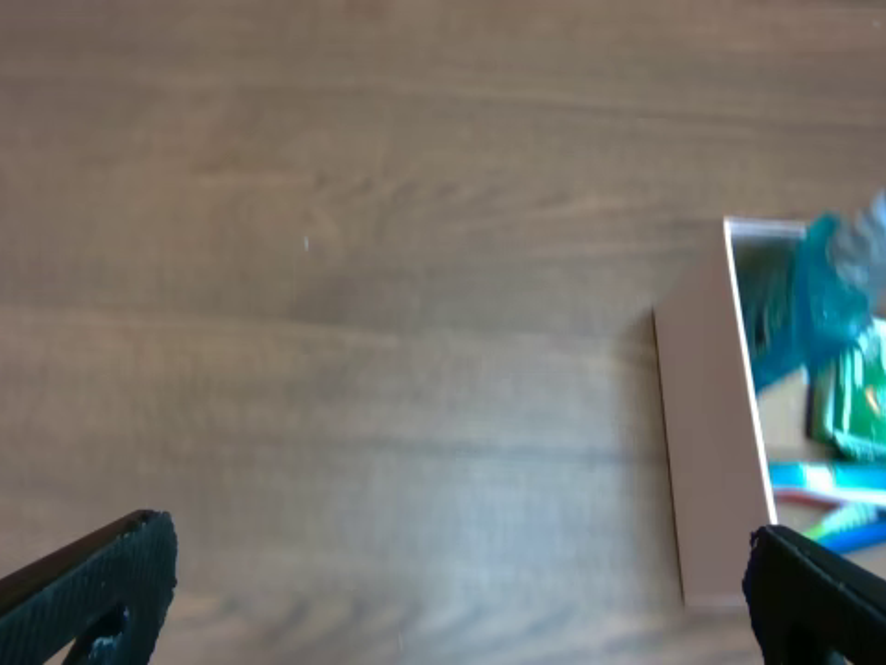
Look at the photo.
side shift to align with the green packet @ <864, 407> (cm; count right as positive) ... 24.4
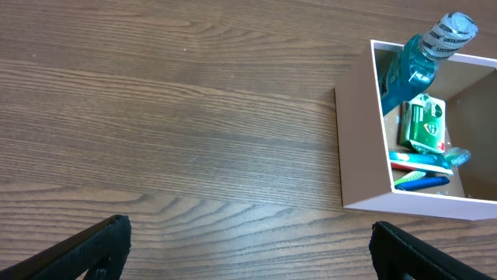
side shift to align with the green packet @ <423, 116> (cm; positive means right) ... 24.9
